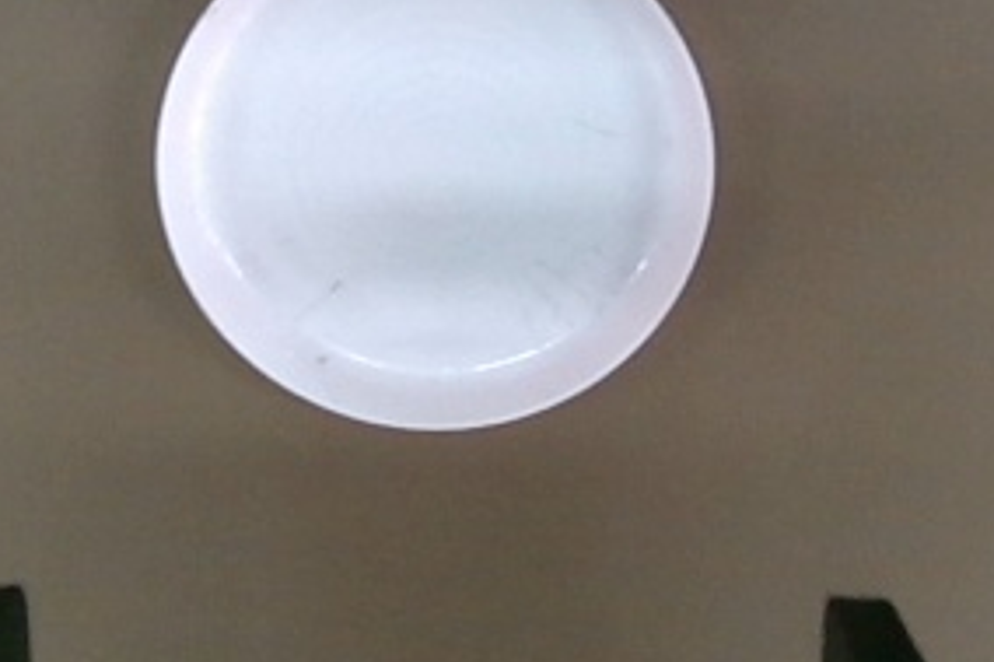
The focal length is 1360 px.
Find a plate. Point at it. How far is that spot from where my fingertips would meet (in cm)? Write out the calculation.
Where the fingertips would meet: pixel (437, 628), depth ~ 16.4 cm
Plate: pixel (435, 155), depth ~ 46.7 cm
Ahead = object depth - fingertip depth = 46.7 - 16.4 = 30.3 cm
Right of the fingertips ~ -2.0 cm
Down from the fingertips ~ -5.3 cm
Total distance = sqrt(ahead**2 + right**2 + down**2) = sqrt(30.3**2 + (-2.0)**2 + (-5.3)**2) = 30.8 cm
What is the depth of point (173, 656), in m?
0.512
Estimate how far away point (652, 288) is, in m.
0.477
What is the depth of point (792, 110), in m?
0.468
